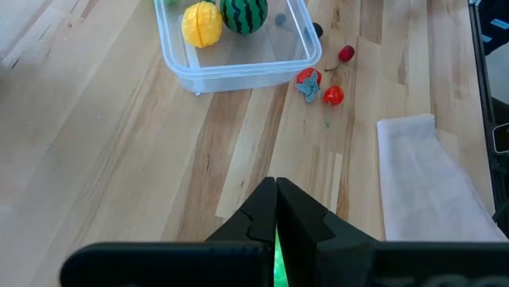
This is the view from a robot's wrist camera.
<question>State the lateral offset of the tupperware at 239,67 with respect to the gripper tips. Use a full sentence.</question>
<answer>Compared with the fingertips, the tupperware at 239,67 sits off to the side by 0.028 m left.</answer>
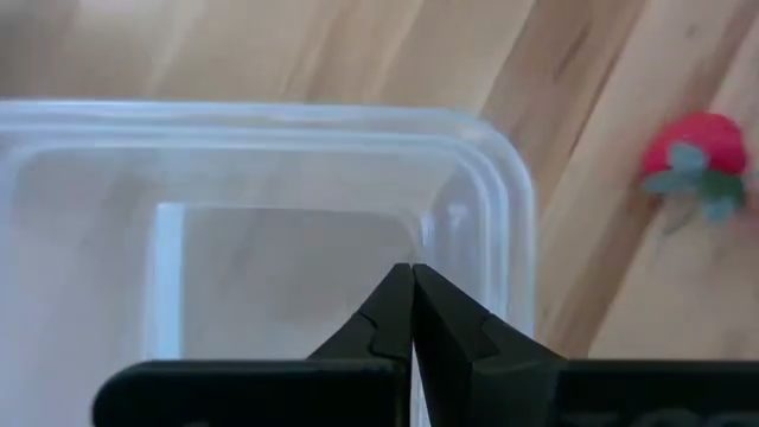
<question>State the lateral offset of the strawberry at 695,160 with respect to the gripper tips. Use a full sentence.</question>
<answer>Compared with the fingertips, the strawberry at 695,160 sits off to the side by 0.121 m right.</answer>
